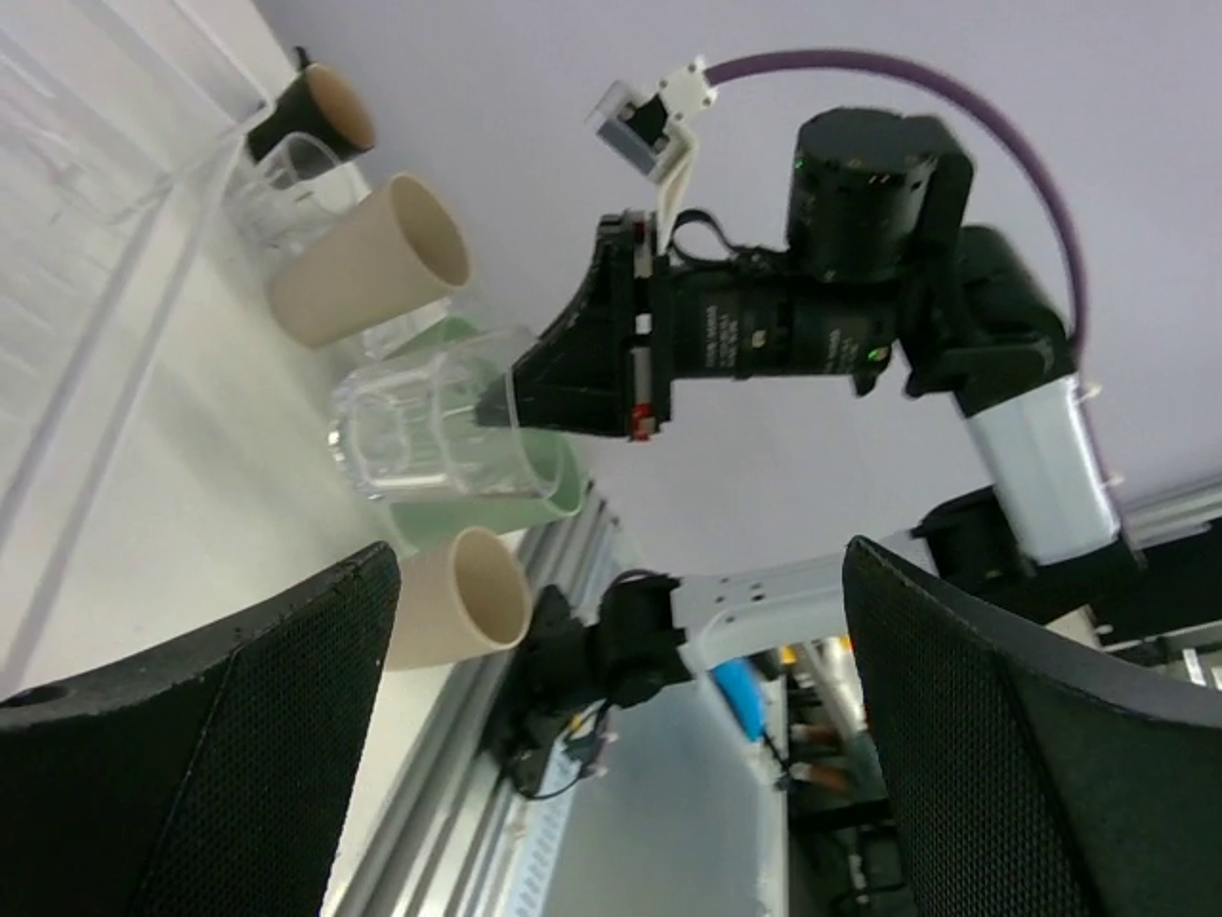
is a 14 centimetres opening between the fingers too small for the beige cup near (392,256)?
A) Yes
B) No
B
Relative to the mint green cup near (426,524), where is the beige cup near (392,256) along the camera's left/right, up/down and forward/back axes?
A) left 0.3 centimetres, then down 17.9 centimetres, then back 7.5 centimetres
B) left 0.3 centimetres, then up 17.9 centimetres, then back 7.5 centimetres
B
